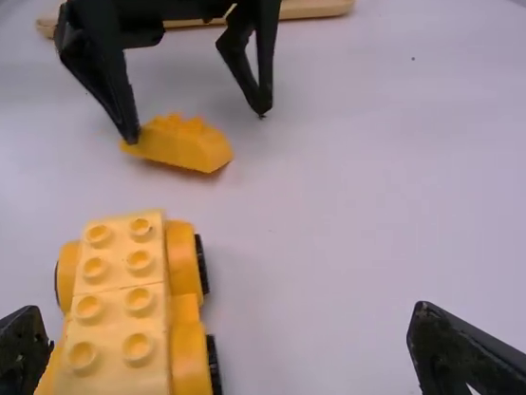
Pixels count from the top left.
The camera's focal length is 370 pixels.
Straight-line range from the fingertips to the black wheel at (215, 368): 33 millimetres.
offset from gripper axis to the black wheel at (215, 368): 4 millimetres to the left; 31 millimetres down.
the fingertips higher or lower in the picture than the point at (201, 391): Higher.
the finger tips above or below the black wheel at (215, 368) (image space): Above.
